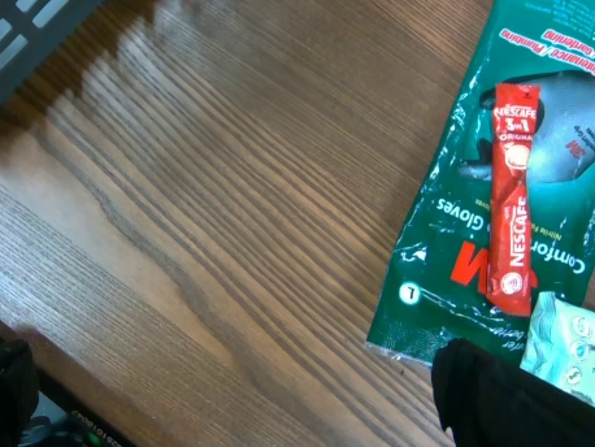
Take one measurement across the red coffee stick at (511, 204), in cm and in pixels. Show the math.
Actual span: about 15.6 cm
Edge pixels: (507, 314), (517, 84)
Apparent span = sqrt((517 - 507)^2 + (314 - 84)^2) = 230 px
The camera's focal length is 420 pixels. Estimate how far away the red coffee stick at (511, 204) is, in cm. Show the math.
Distance = focal length * actual span / apparent span = 420 * 15.6 / 230 = 28.5 cm
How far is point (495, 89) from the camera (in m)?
0.29
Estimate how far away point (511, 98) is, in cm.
28.5
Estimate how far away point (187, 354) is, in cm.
29.6
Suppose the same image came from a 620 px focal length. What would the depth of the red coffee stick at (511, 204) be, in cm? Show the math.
Distance = focal length * actual span / apparent span = 620 * 15.6 / 230 = 42.1 cm
